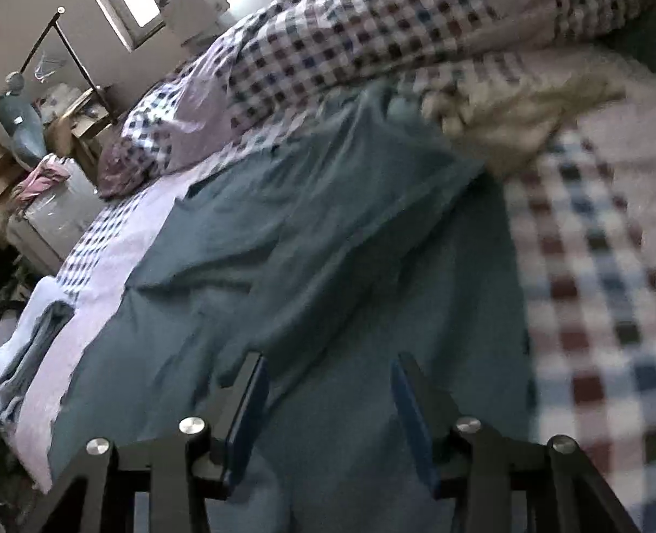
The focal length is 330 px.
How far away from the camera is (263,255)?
1.090 ft

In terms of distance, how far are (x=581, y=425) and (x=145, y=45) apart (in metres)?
1.76

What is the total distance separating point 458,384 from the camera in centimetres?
18.4

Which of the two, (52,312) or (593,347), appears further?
(52,312)

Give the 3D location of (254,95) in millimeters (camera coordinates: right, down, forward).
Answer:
(-174, -407, 708)

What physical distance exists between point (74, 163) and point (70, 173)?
2.31 inches

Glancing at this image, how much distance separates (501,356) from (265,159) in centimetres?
49.7

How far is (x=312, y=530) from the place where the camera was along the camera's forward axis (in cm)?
15.4

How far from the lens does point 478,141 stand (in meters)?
0.28

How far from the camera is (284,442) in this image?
200mm

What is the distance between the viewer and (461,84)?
0.49 meters

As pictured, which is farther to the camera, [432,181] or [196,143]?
[196,143]

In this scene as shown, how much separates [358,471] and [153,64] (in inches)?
65.54

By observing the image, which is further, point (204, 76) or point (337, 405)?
point (204, 76)

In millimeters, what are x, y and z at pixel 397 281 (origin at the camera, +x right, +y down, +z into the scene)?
(51, 11, 241)

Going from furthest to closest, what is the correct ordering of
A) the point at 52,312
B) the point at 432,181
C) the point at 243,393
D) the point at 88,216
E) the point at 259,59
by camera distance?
1. the point at 88,216
2. the point at 259,59
3. the point at 52,312
4. the point at 432,181
5. the point at 243,393

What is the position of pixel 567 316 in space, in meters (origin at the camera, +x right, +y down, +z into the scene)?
(0.184, 0.037, 0.208)

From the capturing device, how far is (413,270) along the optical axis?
23.8 centimetres

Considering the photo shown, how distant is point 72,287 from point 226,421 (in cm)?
83.5

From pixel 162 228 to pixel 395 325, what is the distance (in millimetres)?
495

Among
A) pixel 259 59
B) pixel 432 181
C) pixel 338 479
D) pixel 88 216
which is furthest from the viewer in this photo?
pixel 88 216

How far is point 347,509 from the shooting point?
0.513 feet

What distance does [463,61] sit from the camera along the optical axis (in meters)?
0.57
